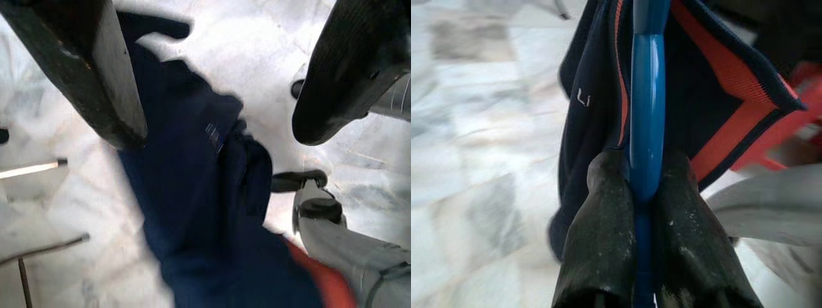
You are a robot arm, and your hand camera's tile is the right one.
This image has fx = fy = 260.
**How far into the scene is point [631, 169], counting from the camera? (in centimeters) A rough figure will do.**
Around 7 cm.

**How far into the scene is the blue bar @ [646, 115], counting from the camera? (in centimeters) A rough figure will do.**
Around 7 cm.

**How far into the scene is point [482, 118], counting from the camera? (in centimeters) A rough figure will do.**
Around 90 cm.

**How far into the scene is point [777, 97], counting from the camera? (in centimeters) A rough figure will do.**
Around 9 cm.

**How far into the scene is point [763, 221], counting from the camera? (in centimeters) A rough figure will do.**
Around 35 cm.

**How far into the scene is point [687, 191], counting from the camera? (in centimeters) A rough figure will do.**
Around 7 cm.

